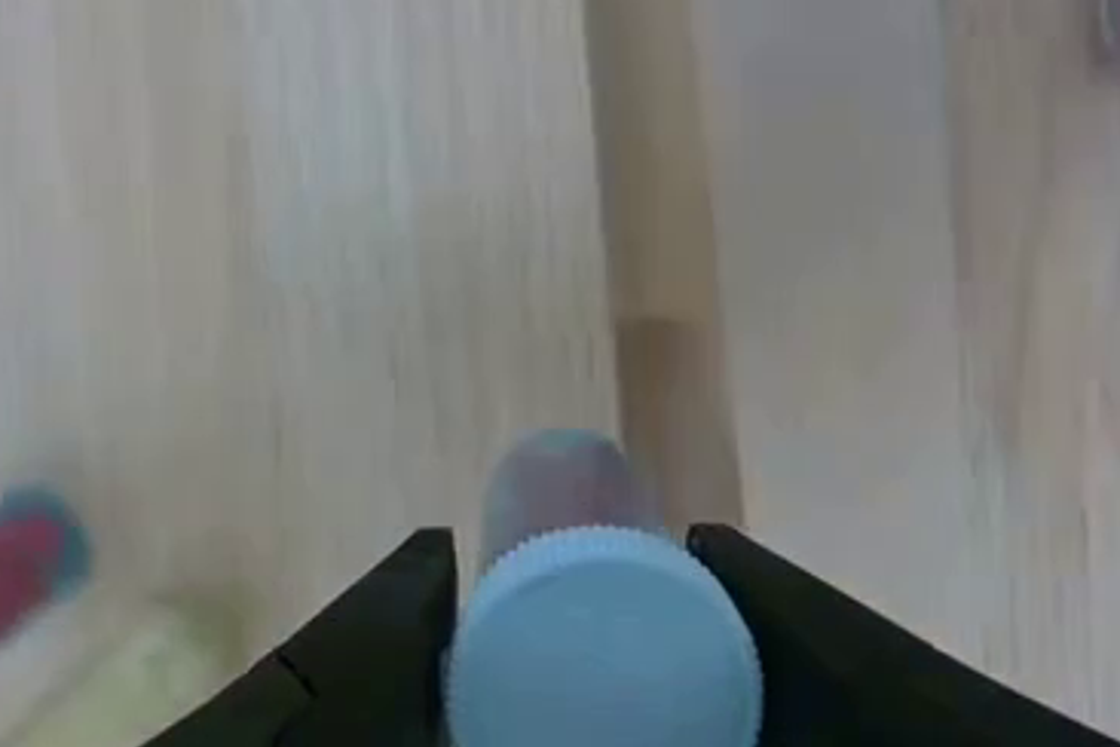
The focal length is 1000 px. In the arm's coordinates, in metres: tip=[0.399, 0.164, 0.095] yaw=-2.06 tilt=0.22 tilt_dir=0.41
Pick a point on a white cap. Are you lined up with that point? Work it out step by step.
White cap: at (601, 662)
Where the gripper would land: (570, 574)
Offset right in the image ≈ 0.005 m
Offset up in the image ≈ 0.005 m, ignoring height (the point only appears below the landing spot because of the viewpoint)
Image right, in the arm's axes = (cos(yaw), sin(yaw)) = (cos(-2.06), sin(-2.06)) = (-0.470, -0.883)
Image up, in the arm's axes = (-sin(yaw), cos(yaw)) = (0.883, -0.470)
Move = offset right × image right + offset up × image up = 0.005 × (-0.470, -0.883) + 0.005 × (0.883, -0.470) = (0.002, -0.007) m
New position = tip + move = (0.399, 0.164) + (0.002, -0.007) = (0.401, 0.157) m
Distance to move = √(0.002² + (-0.007)²) = 0.007 m
Lined up (within 0.02 m)? 0.007 < 0.02, so yes
